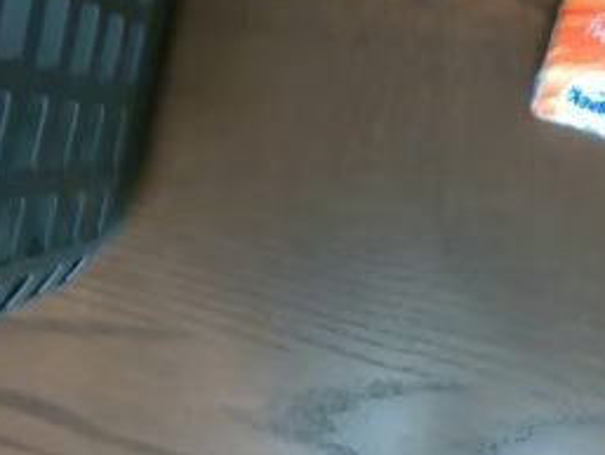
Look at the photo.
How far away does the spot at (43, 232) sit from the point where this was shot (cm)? 32.2cm.
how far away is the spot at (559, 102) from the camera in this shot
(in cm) 32.9cm.
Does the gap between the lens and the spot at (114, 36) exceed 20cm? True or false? True.
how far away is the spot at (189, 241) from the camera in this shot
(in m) 0.410m.
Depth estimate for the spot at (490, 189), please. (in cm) 36.5cm.
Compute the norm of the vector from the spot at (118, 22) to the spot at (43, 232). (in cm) 8.8cm.
